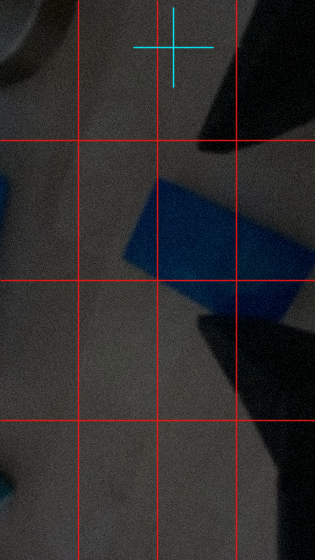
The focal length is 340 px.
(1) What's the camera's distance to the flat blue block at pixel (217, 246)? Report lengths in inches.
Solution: ~4.5 inches.
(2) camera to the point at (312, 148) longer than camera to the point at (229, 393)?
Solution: No.
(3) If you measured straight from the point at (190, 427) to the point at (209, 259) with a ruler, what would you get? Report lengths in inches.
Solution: ~3.2 inches.
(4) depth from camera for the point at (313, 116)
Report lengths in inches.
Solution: ~3.3 inches.
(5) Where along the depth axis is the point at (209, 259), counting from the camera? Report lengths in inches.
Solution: ~4.5 inches.
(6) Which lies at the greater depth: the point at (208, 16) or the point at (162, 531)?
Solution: The point at (162, 531).
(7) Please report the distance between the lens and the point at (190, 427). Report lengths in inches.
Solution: ~6.0 inches.
